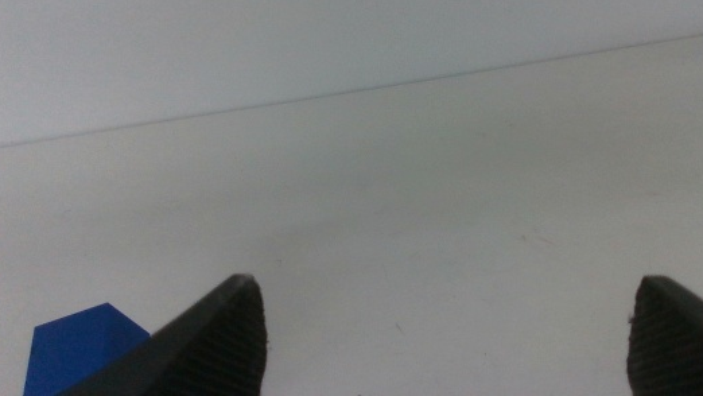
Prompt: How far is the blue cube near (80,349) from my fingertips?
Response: 35.4 cm

